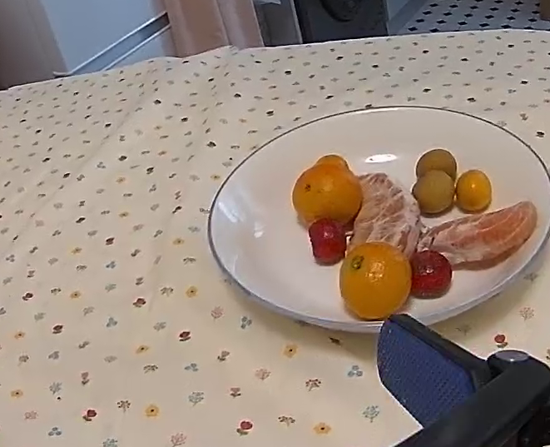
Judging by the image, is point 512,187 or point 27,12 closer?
point 512,187

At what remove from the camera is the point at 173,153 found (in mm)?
526

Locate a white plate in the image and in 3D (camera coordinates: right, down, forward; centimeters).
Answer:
(259, 227), at (-1.0, 0.3, 39.3)

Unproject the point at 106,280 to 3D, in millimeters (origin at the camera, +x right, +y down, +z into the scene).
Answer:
(-111, 39, 404)

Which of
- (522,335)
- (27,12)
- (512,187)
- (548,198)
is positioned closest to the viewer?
(522,335)

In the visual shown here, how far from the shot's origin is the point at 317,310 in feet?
1.12

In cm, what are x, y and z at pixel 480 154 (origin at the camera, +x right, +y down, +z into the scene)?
(13.7, -4.3, 39.5)

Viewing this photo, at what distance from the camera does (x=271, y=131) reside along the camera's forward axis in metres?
0.52

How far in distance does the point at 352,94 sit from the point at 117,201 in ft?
0.75

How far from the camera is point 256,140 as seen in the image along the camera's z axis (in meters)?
0.52

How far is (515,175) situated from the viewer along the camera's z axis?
1.211 feet

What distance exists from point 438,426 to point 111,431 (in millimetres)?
263

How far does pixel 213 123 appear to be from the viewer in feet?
1.77

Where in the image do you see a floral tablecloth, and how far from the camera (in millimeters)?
(126,219), 460 millimeters

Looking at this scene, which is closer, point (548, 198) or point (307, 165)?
point (548, 198)

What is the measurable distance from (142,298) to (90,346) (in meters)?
0.05

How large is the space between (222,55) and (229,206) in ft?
1.15

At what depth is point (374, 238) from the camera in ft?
1.17

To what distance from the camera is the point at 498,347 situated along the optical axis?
0.30 metres
